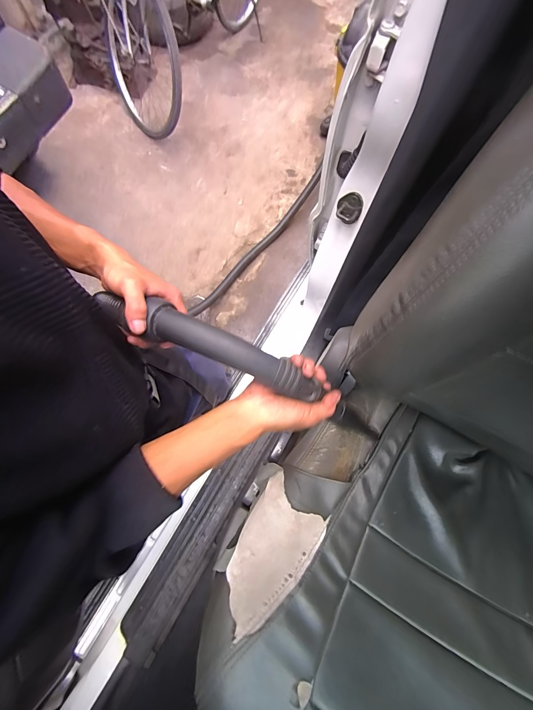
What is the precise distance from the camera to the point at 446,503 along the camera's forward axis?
0.452 m

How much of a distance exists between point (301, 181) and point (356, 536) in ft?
6.289

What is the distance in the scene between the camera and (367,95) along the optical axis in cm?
44.4

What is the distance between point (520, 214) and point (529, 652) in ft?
1.724

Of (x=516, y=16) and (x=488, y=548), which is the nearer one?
(x=516, y=16)

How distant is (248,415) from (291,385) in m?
0.055

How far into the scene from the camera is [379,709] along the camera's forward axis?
33.8cm

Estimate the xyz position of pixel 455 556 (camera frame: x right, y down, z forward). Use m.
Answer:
(0.266, 0.283, 0.430)

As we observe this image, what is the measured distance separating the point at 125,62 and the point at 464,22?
7.939 ft

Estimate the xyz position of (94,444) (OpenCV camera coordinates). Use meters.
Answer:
(-0.157, 0.082, 0.279)

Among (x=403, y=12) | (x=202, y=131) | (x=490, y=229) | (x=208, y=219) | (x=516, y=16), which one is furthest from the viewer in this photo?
(x=202, y=131)

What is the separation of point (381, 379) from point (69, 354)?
0.336m

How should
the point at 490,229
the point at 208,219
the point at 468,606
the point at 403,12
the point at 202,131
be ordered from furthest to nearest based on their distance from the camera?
the point at 202,131 > the point at 208,219 > the point at 468,606 > the point at 403,12 > the point at 490,229

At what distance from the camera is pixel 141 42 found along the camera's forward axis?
1712 millimetres

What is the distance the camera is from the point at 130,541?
33.1 cm

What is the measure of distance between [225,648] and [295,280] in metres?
0.943

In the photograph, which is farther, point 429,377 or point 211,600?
point 211,600

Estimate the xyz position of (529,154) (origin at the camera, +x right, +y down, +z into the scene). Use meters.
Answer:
(0.170, -0.129, 0.198)

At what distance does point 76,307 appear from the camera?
0.868 feet

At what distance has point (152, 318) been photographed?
314 millimetres

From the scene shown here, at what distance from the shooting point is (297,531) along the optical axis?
400 millimetres

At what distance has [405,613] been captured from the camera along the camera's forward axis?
1.280 feet

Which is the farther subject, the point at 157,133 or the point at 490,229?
the point at 157,133
